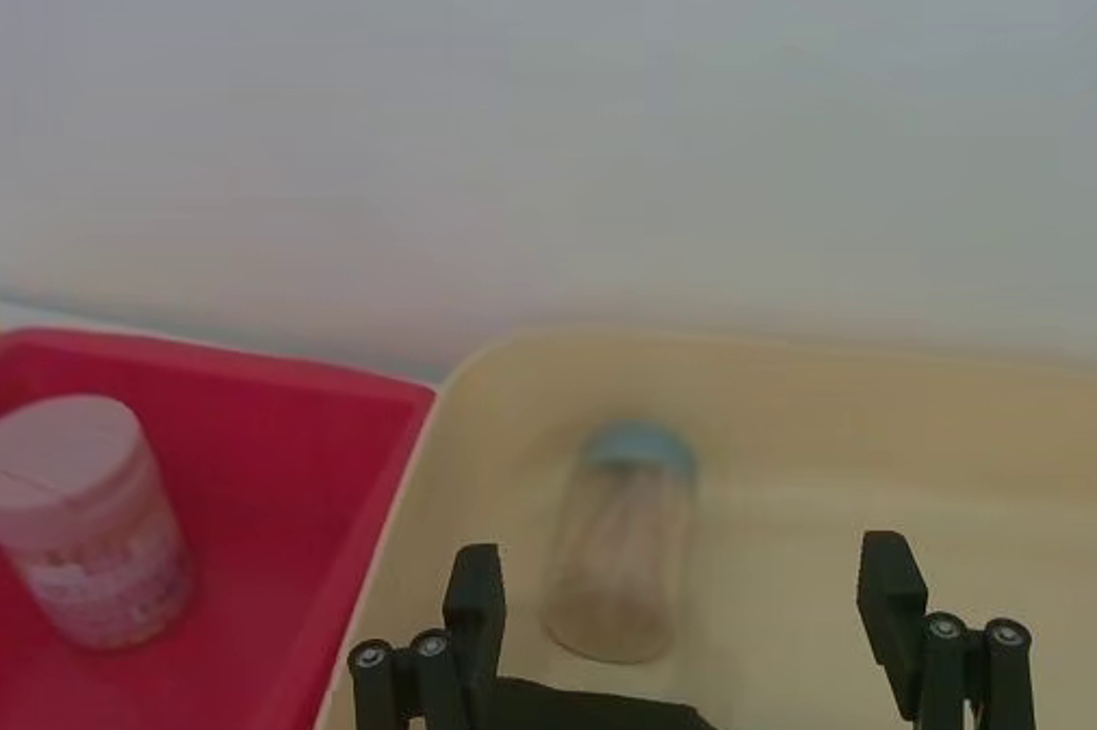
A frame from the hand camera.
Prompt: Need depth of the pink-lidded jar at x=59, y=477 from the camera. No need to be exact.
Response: Roughly 10 inches.

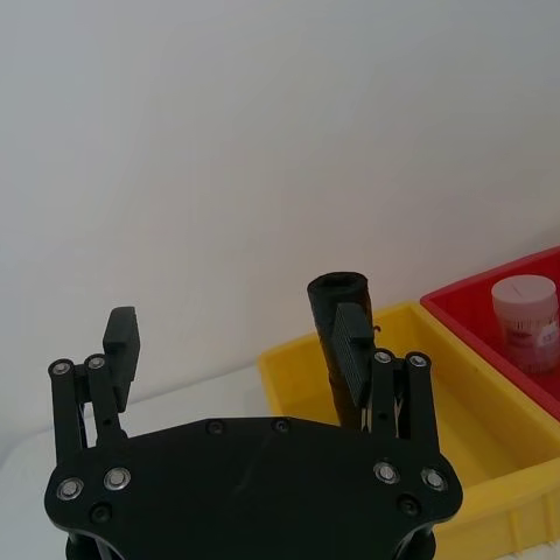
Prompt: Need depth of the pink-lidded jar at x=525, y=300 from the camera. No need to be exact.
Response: Roughly 16 inches.

